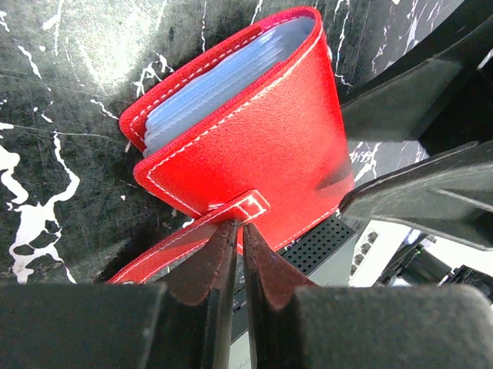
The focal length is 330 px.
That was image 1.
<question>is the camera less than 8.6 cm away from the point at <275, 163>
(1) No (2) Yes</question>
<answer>1</answer>
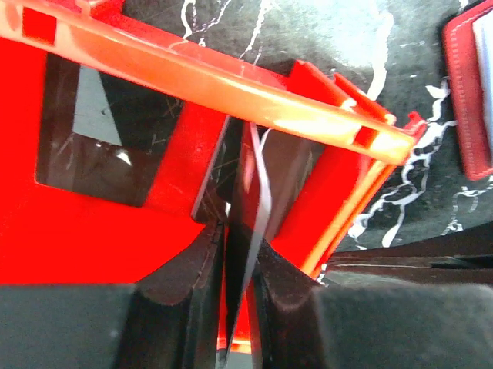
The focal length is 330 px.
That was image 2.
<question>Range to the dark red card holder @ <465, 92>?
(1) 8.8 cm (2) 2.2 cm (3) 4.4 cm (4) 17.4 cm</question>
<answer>4</answer>
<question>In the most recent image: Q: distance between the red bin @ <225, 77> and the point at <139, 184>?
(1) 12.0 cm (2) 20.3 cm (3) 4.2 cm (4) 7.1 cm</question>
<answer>1</answer>
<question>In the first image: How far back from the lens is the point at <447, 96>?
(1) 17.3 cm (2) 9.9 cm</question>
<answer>1</answer>
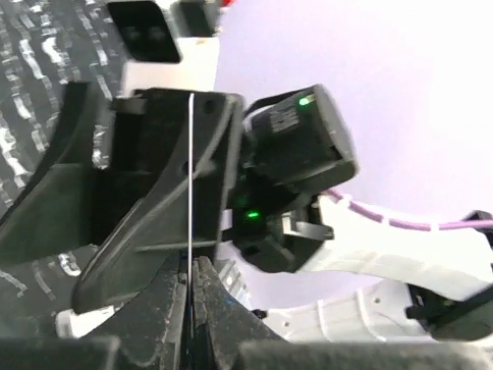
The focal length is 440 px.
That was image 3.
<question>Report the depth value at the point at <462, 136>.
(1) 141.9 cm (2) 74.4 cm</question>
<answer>2</answer>
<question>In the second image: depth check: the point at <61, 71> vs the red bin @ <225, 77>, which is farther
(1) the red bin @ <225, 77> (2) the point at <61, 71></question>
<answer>2</answer>
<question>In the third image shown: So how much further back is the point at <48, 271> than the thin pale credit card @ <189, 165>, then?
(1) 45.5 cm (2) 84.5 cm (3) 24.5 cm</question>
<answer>3</answer>
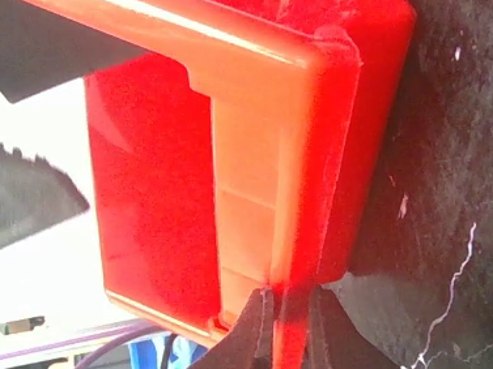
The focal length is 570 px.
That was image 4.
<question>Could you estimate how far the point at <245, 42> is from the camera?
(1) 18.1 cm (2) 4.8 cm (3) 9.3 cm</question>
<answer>3</answer>
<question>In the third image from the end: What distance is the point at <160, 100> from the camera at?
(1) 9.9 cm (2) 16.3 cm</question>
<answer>2</answer>
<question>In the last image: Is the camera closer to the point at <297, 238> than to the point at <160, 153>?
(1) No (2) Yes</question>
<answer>2</answer>
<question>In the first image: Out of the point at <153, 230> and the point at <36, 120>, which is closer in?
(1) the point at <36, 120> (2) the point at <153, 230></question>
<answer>1</answer>
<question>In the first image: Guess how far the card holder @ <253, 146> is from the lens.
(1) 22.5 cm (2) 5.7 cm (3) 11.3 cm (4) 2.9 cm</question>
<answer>3</answer>
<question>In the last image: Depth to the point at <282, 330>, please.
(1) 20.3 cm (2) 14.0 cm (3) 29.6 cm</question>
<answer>2</answer>
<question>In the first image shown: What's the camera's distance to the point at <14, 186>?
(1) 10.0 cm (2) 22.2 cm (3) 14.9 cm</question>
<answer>1</answer>
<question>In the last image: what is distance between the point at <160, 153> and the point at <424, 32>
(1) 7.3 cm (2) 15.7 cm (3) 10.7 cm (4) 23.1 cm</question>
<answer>3</answer>
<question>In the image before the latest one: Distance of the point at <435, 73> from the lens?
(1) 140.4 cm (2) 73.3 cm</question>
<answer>2</answer>
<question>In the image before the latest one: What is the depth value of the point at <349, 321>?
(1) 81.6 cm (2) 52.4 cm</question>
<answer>2</answer>
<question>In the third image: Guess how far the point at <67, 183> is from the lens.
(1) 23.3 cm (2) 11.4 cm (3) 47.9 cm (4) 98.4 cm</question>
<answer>1</answer>
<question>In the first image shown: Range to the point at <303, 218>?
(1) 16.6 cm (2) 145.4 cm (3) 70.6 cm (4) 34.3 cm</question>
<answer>1</answer>
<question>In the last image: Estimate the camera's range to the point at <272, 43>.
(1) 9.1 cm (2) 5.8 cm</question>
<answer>1</answer>
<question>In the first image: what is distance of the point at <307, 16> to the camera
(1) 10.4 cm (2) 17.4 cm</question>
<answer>1</answer>
